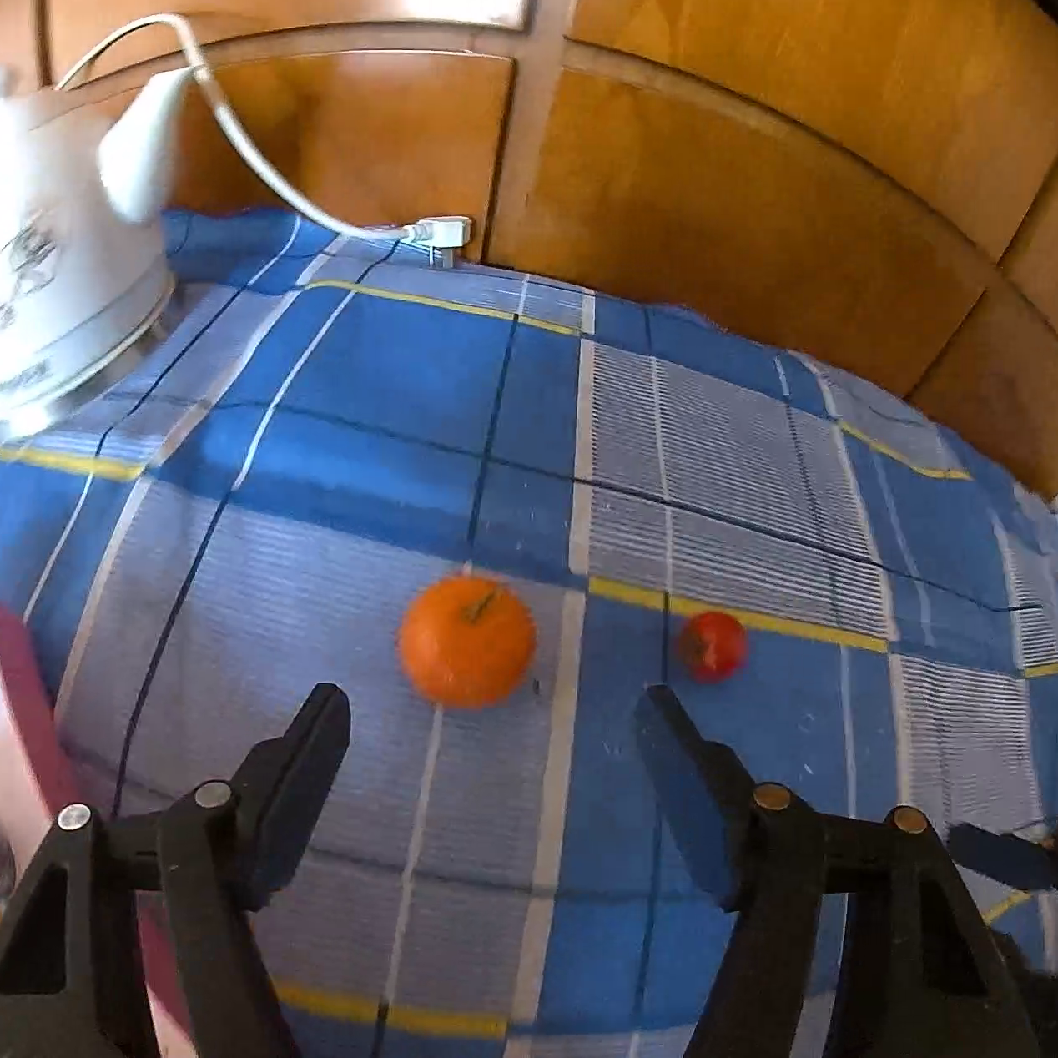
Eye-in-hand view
Would a robot that believes the small red fruit at (711, 645) is further right than the smaller orange fruit at (465, 634) in this view be mistaken? no
To spot the small red fruit at (711, 645) near the beginning of an edge-to-edge sweep of the photo, should the sweep begin at the left or right edge? right
